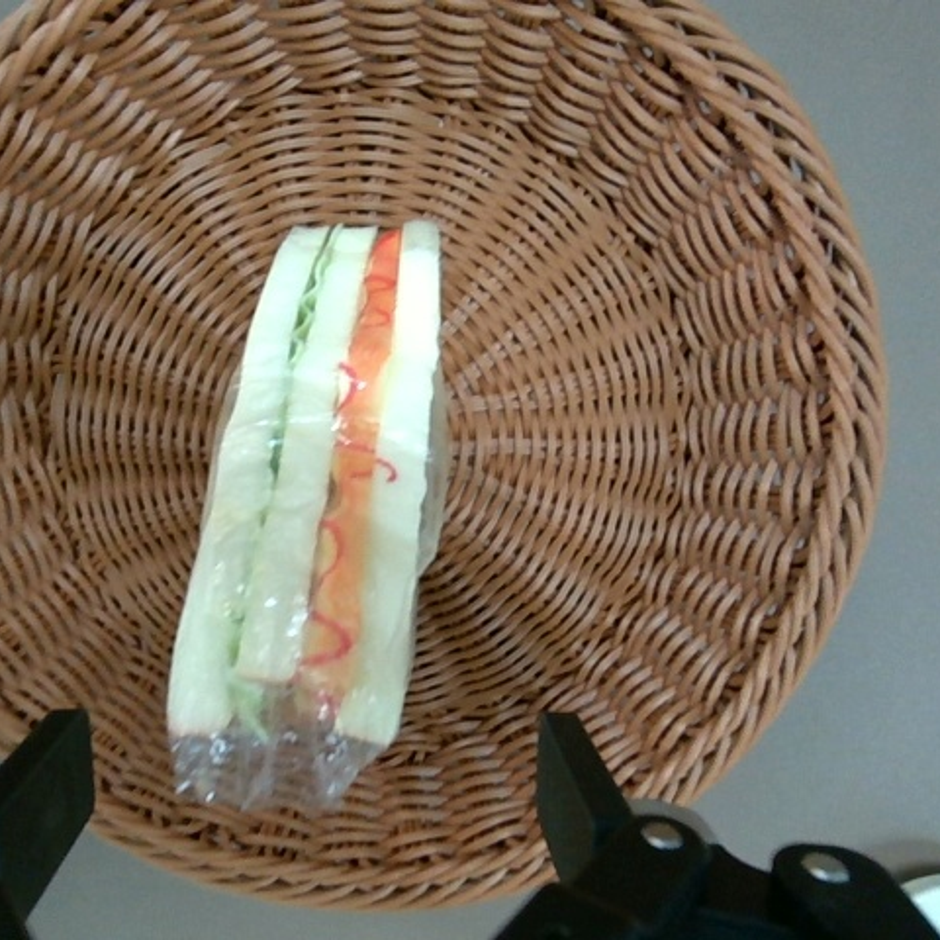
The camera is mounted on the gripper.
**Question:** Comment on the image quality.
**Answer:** The photo is evenly lit but slightly soft and grainy, with bright glare on the plastic wrap and pale bread.

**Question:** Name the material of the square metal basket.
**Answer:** It's round and woven wicker, not square metal.

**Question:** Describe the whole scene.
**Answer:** A sandwich in clear plastic wrap, with green and orange-red fillings between slices of white bread, lies in a round brown woven basket. The basket sits on a plain grey surface. Black gripper fingers reach in from the bottom of the view, and part of a pale object shows in the lower right corner.

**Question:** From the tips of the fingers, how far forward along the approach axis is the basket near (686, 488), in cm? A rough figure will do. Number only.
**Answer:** 10

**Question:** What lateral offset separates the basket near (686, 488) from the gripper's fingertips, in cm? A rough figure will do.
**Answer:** right by 12

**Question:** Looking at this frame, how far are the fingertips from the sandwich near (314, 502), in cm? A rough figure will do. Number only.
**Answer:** 5

